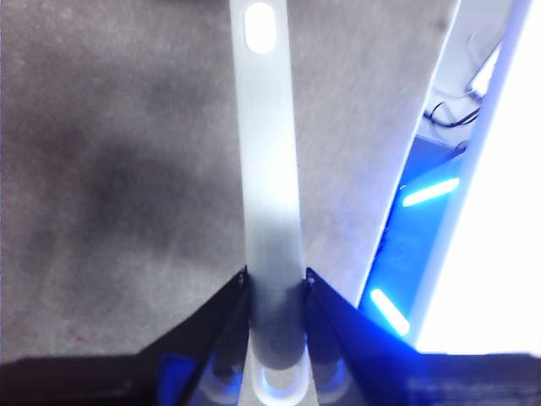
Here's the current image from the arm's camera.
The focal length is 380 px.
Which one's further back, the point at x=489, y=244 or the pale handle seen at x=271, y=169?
point at x=489, y=244
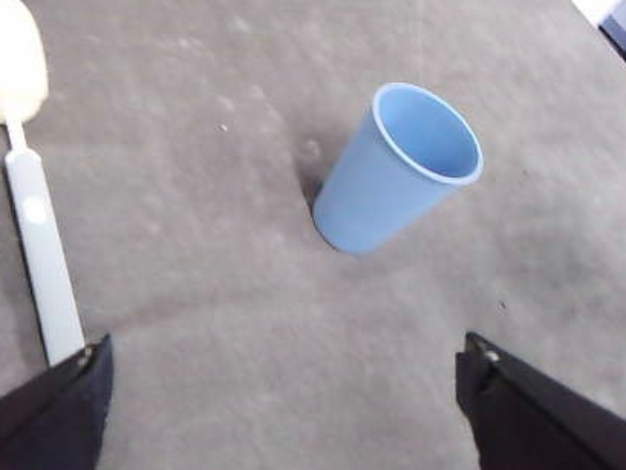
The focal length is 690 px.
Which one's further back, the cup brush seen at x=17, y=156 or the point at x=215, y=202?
point at x=215, y=202
